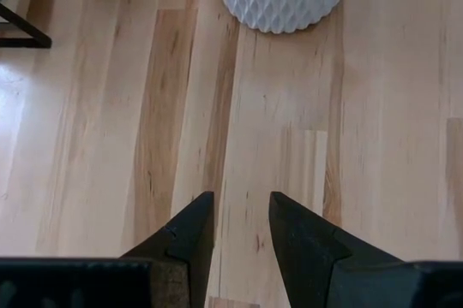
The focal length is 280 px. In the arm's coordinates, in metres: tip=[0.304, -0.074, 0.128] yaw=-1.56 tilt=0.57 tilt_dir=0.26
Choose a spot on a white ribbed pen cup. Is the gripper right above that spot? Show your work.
White ribbed pen cup: at (276, 16)
Spot straight below the gripper: (257, 209)
Error right in the picture ≈ 0.022 m
Error up in the picture ≈ 0.159 m
Picture right, in the arm's axes = (cos(yaw), sin(yaw)) = (cos(-1.56), sin(-1.56)) = (0.011, -1.000)
Picture up, in the arm's axes = (-sin(yaw), cos(yaw)) = (1.000, 0.011)
Move = error right × picture right + error up × picture up = 0.022 × (0.011, -1.000) + 0.159 × (1.000, 0.011) = (0.159, -0.020) m
New position = tip + move = (0.304, -0.074) + (0.159, -0.020) = (0.463, -0.094) m
Distance to move = √(0.159² + (-0.020)²) = 0.160 m
Lined up (within 0.02 m)? 0.160 ≥ 0.02, so no
